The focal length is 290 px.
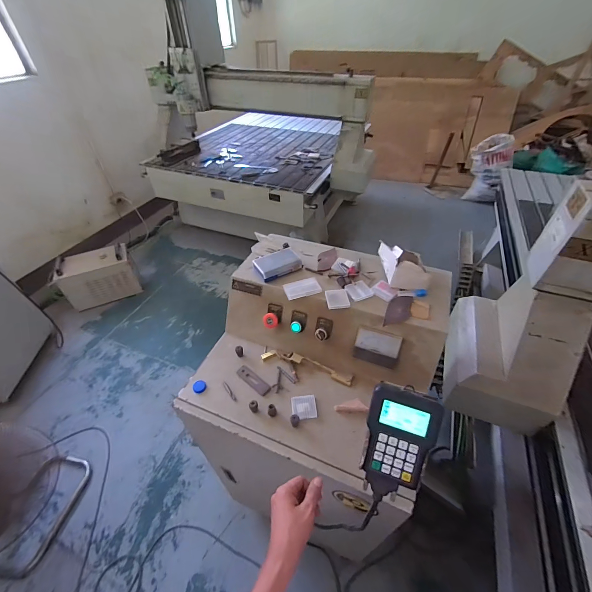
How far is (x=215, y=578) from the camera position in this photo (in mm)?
1160

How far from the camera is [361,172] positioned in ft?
6.738

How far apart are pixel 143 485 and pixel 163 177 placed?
2.057 m

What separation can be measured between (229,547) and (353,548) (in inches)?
20.17

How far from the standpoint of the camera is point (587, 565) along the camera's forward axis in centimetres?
62.9

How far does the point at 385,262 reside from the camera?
72.8 cm

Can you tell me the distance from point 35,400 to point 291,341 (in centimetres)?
185.5

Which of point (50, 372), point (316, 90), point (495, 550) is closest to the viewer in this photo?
point (495, 550)

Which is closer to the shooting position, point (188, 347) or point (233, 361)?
point (233, 361)

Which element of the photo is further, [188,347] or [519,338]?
[188,347]

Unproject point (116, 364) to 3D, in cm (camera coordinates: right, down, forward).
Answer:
(-115.0, 43.7, 186.6)

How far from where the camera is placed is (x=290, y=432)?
639mm

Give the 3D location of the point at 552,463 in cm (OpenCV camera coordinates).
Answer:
(71.0, 46.4, 80.9)

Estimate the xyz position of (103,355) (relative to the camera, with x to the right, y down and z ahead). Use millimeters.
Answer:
(-1257, 388, 1909)

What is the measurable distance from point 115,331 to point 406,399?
215.5cm

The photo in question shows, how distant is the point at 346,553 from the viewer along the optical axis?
1144 millimetres

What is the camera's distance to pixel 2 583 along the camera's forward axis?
115.6 centimetres

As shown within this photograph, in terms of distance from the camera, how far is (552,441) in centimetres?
84.6

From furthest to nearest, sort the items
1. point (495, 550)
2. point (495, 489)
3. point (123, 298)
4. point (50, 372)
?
point (123, 298)
point (50, 372)
point (495, 489)
point (495, 550)

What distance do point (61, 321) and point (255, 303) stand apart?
79.73 inches

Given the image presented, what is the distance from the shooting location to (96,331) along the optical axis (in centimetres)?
205.4

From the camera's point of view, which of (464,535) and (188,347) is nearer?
(464,535)

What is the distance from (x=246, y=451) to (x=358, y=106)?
213.3 centimetres
